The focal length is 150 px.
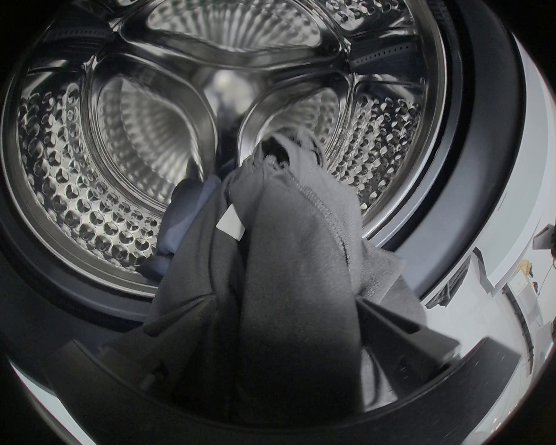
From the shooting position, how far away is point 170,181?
23.6 cm

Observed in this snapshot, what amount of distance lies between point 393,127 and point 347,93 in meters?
0.124

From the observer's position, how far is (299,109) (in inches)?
9.34

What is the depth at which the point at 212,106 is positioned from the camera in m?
0.176

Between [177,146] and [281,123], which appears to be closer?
[177,146]

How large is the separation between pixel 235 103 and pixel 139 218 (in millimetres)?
246

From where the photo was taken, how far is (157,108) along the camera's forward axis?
154mm

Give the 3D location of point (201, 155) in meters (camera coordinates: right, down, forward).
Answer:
(-0.125, -0.111, 0.219)

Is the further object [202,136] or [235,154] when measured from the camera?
[235,154]

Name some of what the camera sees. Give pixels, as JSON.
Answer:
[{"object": "drum", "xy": [144, 134]}, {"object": "bluish garment", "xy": [184, 203]}]

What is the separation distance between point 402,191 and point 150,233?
0.348 meters

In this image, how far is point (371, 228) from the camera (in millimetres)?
133

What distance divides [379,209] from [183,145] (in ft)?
0.953

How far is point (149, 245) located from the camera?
19.2 cm

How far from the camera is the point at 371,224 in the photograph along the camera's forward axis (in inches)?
5.30

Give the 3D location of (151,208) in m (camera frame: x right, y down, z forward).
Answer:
(-0.239, -0.026, 0.235)

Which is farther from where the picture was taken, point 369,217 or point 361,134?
point 361,134

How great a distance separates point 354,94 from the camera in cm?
23.0
